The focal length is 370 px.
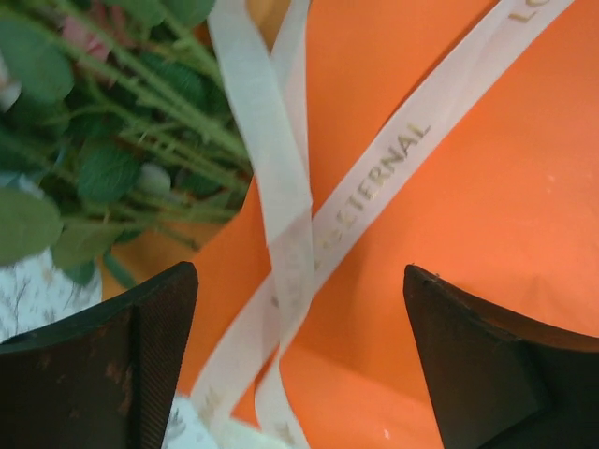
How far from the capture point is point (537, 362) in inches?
2.52

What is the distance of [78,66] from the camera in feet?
0.66

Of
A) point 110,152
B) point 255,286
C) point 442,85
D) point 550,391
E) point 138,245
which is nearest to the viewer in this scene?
point 550,391

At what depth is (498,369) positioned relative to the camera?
0.08 metres

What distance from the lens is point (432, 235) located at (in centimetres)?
17.6

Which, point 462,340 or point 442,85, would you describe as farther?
point 442,85

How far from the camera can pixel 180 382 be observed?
19.9cm

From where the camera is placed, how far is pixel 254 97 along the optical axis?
0.575 feet

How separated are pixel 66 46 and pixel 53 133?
0.161 ft

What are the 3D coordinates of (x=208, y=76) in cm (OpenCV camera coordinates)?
(-4.5, -7.6, 18.6)

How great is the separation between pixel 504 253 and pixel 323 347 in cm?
9.8

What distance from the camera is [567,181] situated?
0.537 ft

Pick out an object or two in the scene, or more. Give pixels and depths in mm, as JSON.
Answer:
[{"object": "paper", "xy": [468, 168], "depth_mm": 170}, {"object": "cream ribbon", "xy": [373, 187], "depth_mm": 178}]

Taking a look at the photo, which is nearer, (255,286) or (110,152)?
(255,286)

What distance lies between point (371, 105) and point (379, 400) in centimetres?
14.8

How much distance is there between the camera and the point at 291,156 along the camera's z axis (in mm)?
173

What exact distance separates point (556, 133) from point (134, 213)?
0.22 meters

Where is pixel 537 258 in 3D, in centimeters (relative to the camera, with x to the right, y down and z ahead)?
(11.3, 1.6, 17.0)
